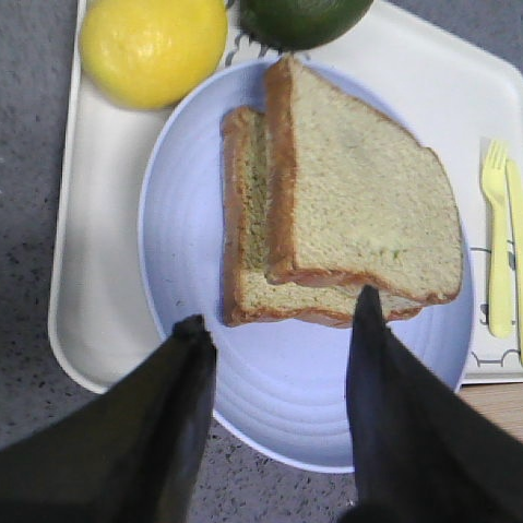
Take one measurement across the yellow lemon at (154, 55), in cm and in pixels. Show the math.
Physical size ~ 6.6 cm
Opposite edges: (81, 55), (222, 55)
Apparent size = 222 - 81 = 141 px
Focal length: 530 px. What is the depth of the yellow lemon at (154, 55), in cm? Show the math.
Distance = focal length * physical size / apparent size = 530 * 6.6 / 141 = 24.8 cm
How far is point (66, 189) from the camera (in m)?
0.243
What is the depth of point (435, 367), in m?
0.330
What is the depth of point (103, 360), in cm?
24.7
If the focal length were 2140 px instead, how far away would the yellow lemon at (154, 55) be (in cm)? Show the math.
Distance = focal length * physical size / apparent size = 2140 * 6.6 / 141 = 100.2 cm
